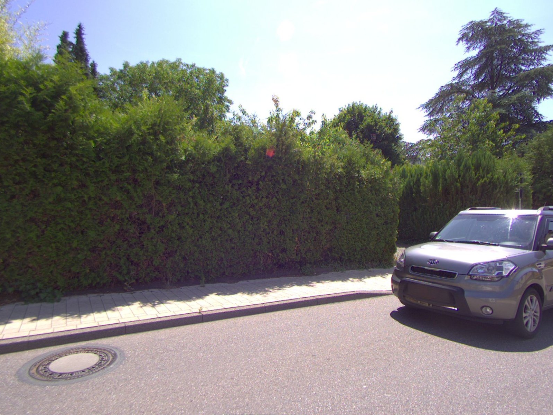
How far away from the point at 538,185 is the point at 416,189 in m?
7.42

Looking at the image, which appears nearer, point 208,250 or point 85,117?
point 85,117

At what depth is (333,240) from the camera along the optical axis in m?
8.35

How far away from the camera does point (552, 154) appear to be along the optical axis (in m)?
17.6

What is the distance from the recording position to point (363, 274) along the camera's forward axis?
7827 millimetres

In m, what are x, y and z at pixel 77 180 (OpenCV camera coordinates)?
(-3.20, -0.42, 5.31)

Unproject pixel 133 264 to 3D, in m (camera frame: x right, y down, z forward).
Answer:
(-2.50, 0.96, 5.81)

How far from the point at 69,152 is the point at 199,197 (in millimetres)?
2269

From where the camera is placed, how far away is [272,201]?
24.2 ft

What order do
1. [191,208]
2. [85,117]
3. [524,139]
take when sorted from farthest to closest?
1. [524,139]
2. [191,208]
3. [85,117]

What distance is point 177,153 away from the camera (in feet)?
20.1

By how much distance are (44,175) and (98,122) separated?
1168mm

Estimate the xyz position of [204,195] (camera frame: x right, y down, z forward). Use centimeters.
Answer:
(-140, -21, 646)

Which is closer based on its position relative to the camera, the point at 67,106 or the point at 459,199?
the point at 67,106

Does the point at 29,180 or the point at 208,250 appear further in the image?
the point at 208,250

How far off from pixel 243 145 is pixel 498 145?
19514 mm

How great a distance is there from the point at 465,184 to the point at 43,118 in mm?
13511

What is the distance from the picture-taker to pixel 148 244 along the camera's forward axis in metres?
5.89

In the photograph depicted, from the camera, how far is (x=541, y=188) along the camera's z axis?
56.5ft

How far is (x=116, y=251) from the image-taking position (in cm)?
565

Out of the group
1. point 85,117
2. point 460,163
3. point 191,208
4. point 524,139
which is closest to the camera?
point 85,117

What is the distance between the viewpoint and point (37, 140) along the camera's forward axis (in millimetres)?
4937

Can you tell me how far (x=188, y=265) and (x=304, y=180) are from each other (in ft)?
10.7
